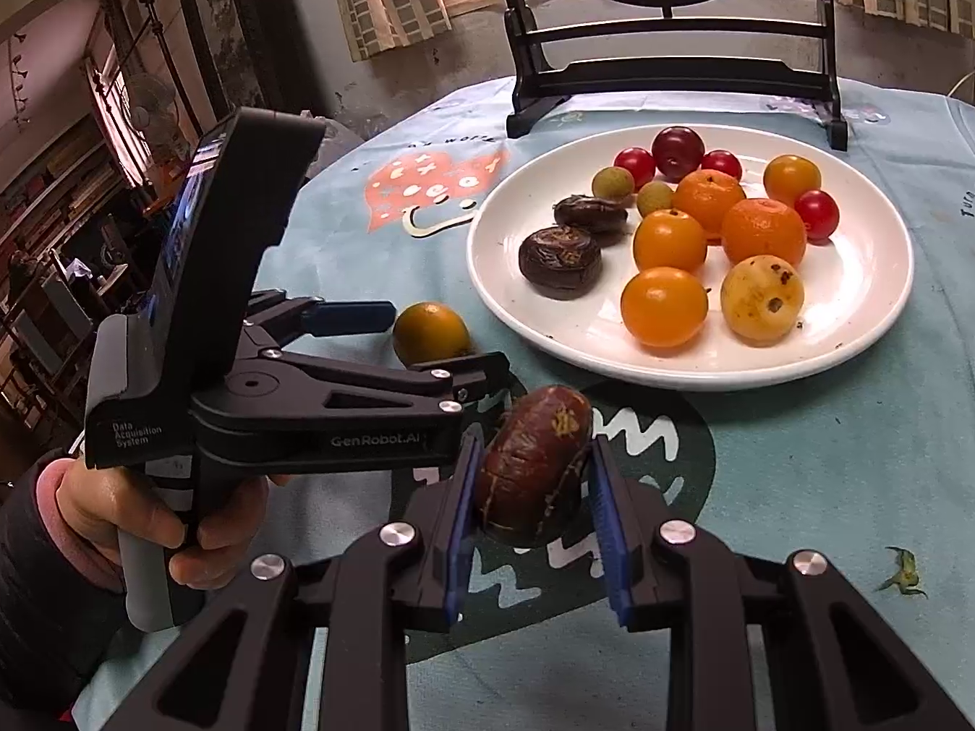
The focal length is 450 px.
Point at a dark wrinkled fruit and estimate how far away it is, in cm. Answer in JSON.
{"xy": [526, 496], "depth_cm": 9.8}
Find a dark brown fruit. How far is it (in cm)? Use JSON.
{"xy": [599, 215], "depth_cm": 24.3}
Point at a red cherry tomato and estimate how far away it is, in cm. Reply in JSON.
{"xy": [816, 209], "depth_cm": 21.1}
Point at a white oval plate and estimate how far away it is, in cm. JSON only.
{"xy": [860, 278], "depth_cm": 19.2}
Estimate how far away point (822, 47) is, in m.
0.305
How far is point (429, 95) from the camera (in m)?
1.231
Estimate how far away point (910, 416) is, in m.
0.139
